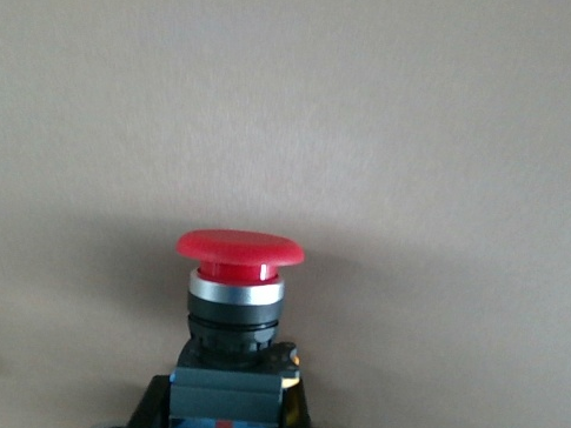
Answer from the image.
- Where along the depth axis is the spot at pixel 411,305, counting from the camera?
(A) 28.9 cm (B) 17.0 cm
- (B) 17.0 cm
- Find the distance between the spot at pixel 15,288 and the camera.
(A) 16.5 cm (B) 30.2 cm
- (A) 16.5 cm
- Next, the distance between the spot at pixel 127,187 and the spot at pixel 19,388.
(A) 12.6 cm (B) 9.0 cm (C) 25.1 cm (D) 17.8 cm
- (B) 9.0 cm
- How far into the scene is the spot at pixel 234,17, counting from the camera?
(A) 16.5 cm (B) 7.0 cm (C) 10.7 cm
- (A) 16.5 cm
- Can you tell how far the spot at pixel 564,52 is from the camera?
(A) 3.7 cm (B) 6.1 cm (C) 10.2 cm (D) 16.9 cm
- (D) 16.9 cm
